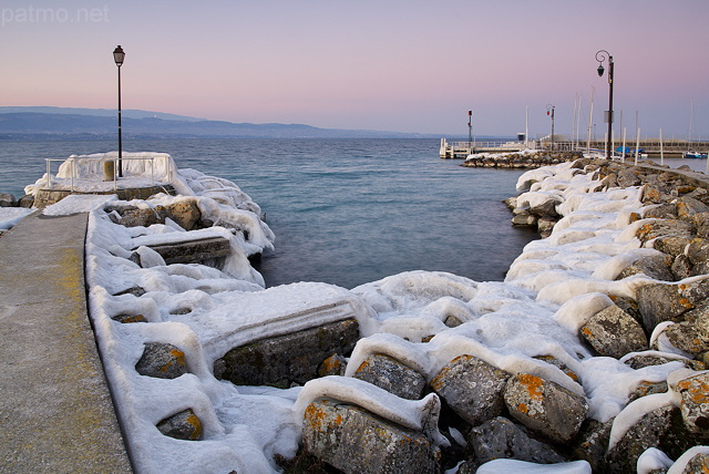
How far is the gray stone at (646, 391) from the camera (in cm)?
427.0
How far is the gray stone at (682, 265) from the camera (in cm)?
694.5
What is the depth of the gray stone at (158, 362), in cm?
419.1
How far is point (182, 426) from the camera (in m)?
3.418
